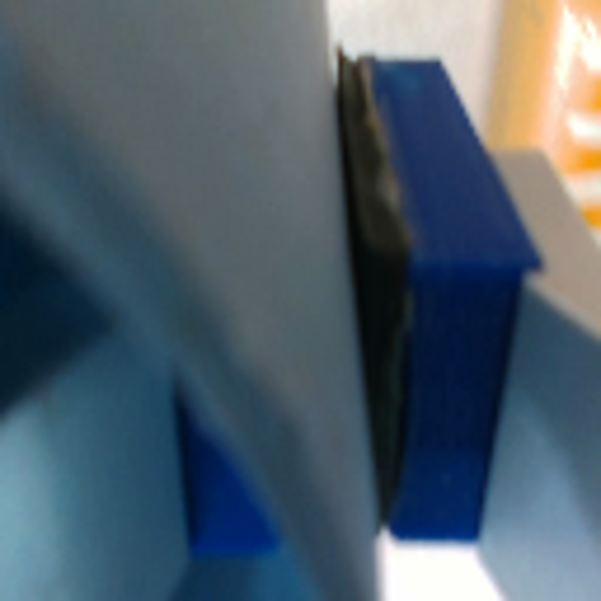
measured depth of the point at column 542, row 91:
16cm
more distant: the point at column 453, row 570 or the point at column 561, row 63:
The point at column 453, row 570
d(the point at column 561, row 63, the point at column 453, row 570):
21cm
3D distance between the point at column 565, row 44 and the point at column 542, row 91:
1cm
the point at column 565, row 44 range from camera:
15cm
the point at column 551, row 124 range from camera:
16cm
